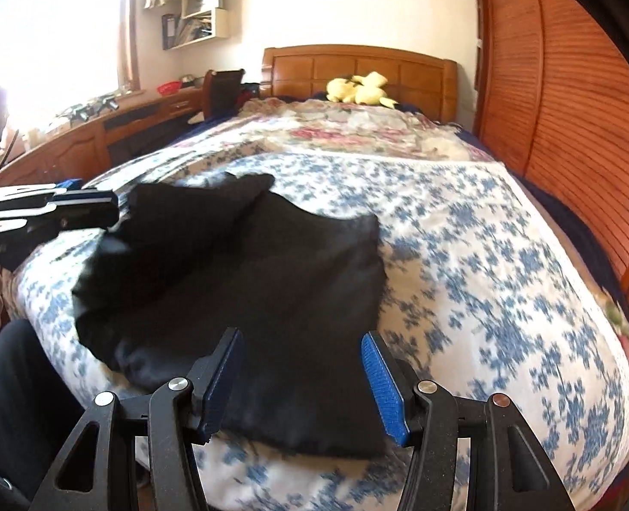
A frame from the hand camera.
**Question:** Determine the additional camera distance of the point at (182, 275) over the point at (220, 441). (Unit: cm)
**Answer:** roughly 8.3cm

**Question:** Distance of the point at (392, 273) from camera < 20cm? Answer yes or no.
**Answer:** no

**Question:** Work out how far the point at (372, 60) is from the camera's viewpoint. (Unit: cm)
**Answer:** roughly 146.3cm

